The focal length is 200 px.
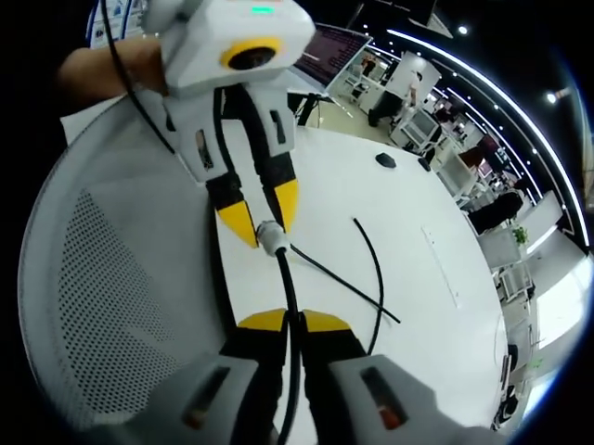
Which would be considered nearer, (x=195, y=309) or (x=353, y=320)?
(x=195, y=309)

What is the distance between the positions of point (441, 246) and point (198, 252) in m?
0.68

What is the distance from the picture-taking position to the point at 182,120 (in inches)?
3.60

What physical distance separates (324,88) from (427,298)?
2.049 feet

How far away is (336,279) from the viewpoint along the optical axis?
1.093 feet

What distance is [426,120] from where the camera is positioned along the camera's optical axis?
6.398 ft

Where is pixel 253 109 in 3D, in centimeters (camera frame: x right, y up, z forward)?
(-2.9, 8.0, 11.7)

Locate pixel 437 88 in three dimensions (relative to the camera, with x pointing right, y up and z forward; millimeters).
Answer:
(4252, 4111, 3612)

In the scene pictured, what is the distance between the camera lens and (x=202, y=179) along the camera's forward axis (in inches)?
4.45

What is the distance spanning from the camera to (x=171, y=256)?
0.25 m

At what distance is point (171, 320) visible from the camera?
0.619 ft

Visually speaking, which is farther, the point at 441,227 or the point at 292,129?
the point at 441,227

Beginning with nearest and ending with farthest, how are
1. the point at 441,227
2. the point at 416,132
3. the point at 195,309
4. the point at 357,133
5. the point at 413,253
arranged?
the point at 195,309 < the point at 413,253 < the point at 441,227 < the point at 416,132 < the point at 357,133

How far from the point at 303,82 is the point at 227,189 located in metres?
0.54

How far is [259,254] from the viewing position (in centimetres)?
31.2

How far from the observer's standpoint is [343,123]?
2.66m

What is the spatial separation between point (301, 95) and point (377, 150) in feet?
1.41
